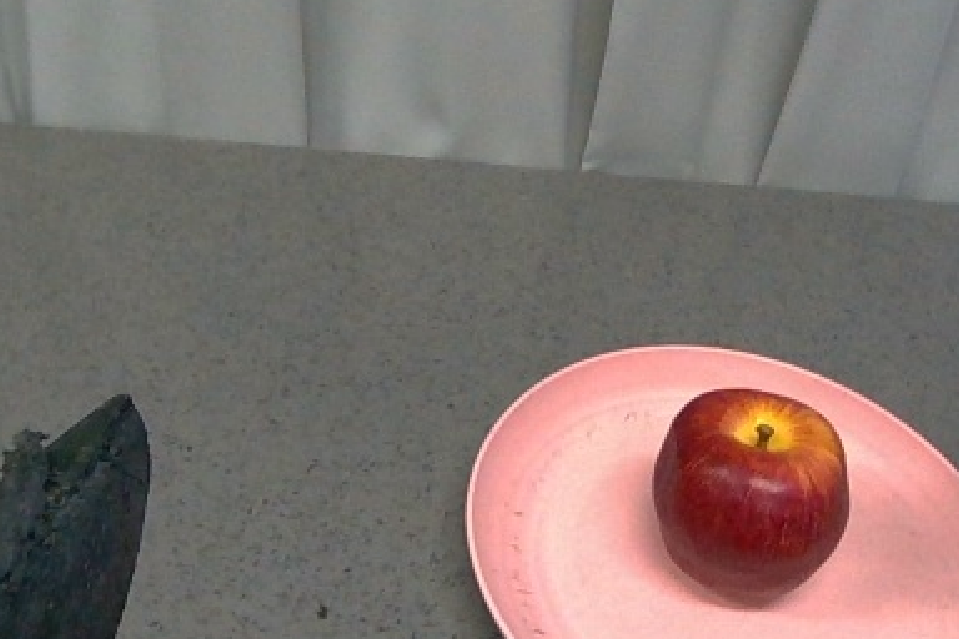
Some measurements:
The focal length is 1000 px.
### Determine the lateral and vertical displacement of the end effector required to align it with the plate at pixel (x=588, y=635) in the end effector's frame.
Right 0.041 m and down 0.263 m

### The apple: nearer than 0.1 m to the end effector's fingertips?
No

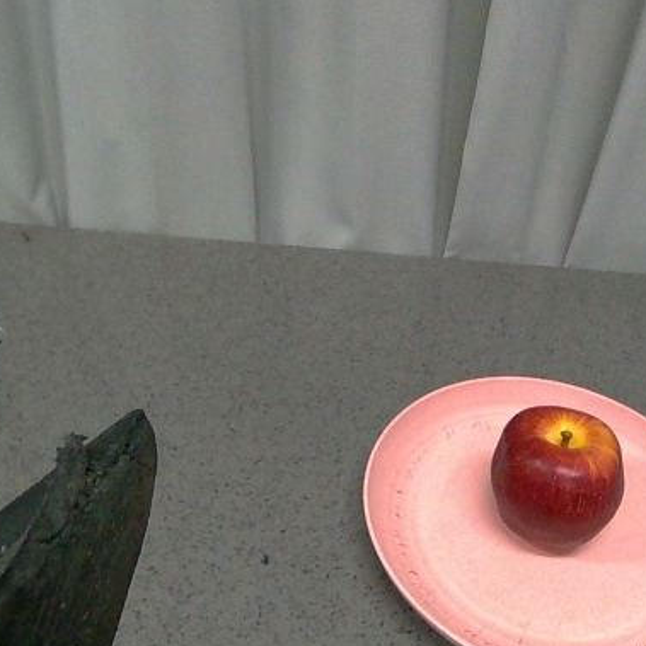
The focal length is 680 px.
### Determine the lateral and vertical displacement of the end effector required to align it with the apple in the end effector's frame.
Right 0.094 m and down 0.200 m

